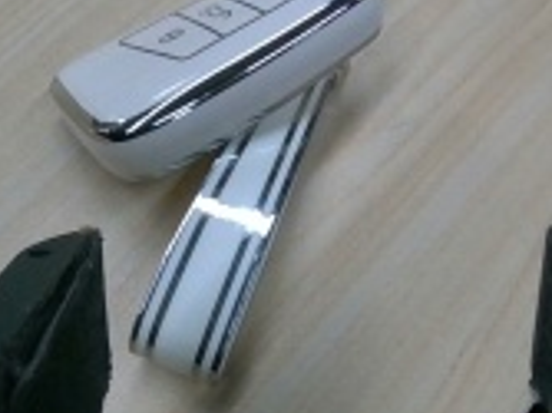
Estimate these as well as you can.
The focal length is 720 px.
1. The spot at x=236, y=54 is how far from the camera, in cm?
Approximately 13.8 cm
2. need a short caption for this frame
Key fob with strap on table
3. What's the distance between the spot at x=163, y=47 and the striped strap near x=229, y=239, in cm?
Approximately 4.1 cm
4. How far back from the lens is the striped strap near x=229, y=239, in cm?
Approximately 13.5 cm
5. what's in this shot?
A white and chrome key fob with a striped strap lies on a light wood-grain surface, with dark gripper fingers at the left and right edges.
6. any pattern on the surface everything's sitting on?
Yes, it has a light wood-grain pattern.
